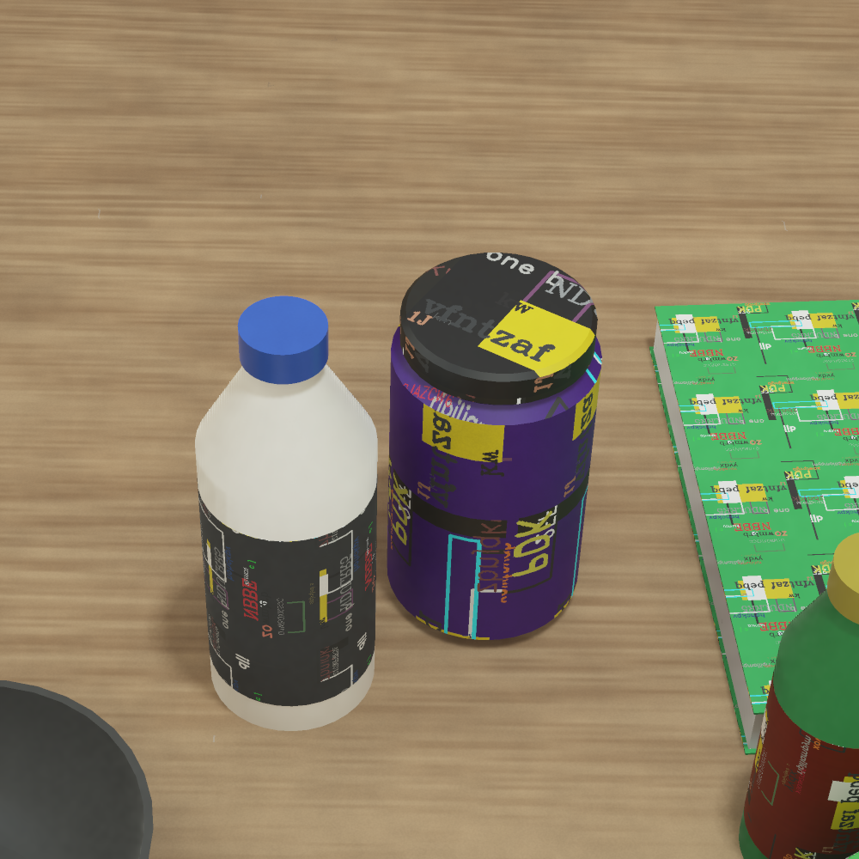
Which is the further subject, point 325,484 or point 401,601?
point 401,601

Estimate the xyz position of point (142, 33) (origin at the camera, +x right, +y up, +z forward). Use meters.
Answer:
(-0.156, 0.215, 1.129)

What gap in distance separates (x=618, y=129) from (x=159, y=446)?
1.059 feet

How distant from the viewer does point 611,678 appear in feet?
2.659

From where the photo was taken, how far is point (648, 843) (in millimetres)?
755

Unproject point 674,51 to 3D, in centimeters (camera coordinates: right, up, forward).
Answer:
(13.3, 20.5, 113.0)

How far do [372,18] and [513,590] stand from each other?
0.457 m

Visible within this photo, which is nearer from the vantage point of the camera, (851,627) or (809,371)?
(851,627)

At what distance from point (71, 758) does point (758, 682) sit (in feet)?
0.834

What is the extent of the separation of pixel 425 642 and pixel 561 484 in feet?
0.317

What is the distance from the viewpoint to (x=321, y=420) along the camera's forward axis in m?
0.700

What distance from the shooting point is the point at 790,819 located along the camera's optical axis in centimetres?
71.2

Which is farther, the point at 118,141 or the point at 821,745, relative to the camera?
the point at 118,141

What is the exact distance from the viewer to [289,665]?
0.761 meters

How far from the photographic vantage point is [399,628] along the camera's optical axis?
0.826m

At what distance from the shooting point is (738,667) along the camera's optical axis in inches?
31.43

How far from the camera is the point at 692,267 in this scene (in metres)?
0.996

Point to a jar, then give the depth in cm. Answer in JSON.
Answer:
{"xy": [490, 443], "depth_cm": 74.1}
